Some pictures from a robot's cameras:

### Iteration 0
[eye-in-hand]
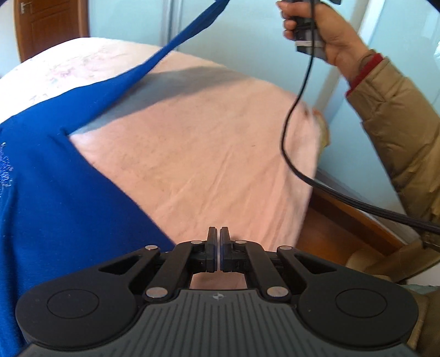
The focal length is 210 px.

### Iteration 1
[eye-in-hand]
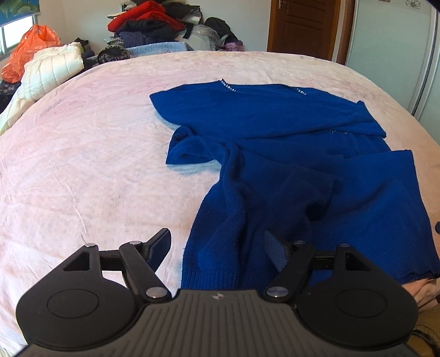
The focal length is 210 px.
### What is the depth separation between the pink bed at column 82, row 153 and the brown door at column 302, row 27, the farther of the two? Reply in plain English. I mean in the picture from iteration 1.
From the viewpoint, the brown door at column 302, row 27 is farther than the pink bed at column 82, row 153 by approximately 152.9 cm.

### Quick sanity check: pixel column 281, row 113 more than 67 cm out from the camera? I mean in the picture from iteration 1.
No.

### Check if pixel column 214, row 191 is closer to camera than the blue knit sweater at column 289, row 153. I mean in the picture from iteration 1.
Yes.

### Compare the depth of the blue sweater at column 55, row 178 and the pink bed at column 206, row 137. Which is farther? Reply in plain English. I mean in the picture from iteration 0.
Of the blue sweater at column 55, row 178 and the pink bed at column 206, row 137, the camera is farther from the pink bed.

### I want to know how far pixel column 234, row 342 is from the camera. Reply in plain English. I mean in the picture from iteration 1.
From where the picture was taken, pixel column 234, row 342 is about 3.9 cm away.

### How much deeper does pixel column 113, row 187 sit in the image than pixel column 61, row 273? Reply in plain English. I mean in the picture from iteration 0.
Subtracting the depth of pixel column 61, row 273 from that of pixel column 113, row 187 gives 6.3 cm.

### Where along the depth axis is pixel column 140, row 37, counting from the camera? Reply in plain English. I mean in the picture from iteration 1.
From the lens, pixel column 140, row 37 is about 130.0 cm away.

